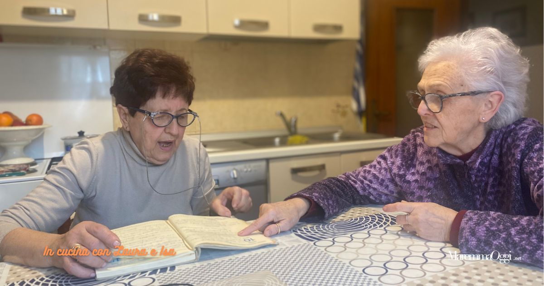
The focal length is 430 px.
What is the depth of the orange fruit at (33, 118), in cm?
204.3
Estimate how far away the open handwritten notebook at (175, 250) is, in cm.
95.4
